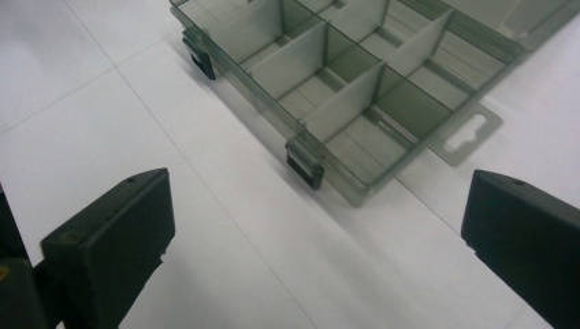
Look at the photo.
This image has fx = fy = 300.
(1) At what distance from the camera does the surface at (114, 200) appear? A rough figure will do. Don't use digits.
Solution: Seventy millimetres.
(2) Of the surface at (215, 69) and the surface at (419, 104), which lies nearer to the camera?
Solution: The surface at (419, 104).
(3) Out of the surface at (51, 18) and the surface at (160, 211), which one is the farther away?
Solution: The surface at (51, 18).
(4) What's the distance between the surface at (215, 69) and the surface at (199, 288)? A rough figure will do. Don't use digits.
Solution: One hundred fifty-four millimetres.
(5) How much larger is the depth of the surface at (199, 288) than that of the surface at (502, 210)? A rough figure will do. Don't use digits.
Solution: Ninety millimetres.
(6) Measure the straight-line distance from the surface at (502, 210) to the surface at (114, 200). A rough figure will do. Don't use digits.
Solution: Ninety-seven millimetres.
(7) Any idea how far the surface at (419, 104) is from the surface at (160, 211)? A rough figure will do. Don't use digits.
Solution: One hundred forty-eight millimetres.
